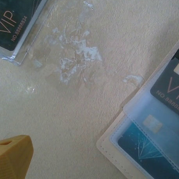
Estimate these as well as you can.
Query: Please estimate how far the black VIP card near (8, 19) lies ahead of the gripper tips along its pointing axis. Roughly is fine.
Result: About 7 cm
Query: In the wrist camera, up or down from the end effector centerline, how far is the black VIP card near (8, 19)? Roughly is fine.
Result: 7 cm up
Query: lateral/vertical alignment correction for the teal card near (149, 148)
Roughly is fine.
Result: 3 cm right, 1 cm down
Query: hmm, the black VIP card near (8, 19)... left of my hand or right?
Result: Left
